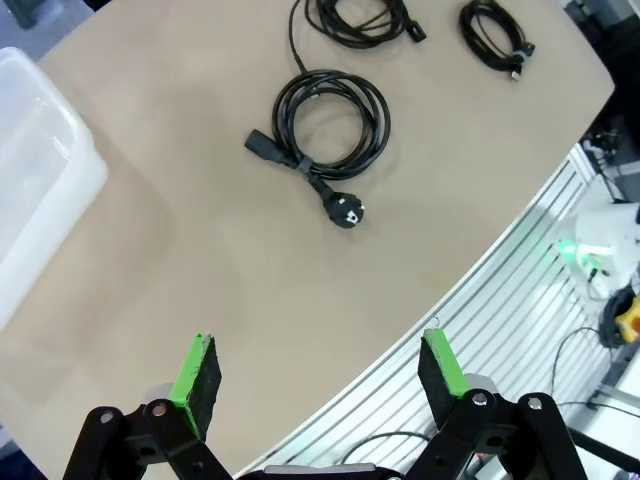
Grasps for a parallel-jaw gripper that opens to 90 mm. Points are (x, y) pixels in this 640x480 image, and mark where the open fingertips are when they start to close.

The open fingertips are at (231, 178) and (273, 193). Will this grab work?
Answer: No

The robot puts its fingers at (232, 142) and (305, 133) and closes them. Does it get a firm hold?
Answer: Yes

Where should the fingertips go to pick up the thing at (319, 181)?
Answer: [[263, 108], [303, 124]]

